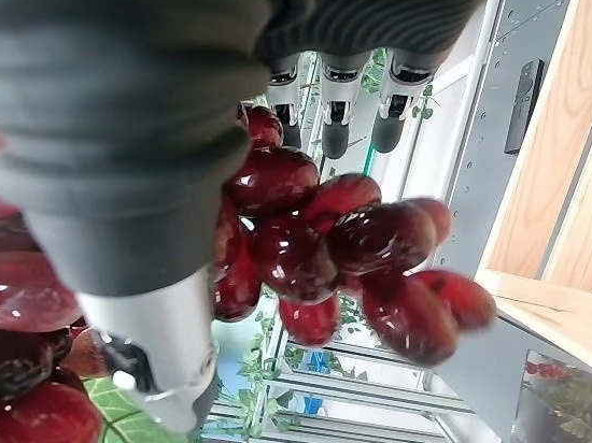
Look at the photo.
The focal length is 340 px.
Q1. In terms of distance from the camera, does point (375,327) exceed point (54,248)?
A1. Yes.

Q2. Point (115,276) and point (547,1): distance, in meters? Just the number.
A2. 0.768

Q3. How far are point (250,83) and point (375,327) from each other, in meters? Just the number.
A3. 0.078

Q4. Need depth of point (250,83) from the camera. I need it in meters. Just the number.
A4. 0.062

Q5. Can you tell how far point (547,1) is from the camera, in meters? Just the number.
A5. 0.571

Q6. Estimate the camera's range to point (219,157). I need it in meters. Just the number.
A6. 0.060

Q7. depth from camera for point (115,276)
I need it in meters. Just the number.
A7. 0.060

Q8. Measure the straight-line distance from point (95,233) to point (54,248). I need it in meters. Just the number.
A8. 0.011

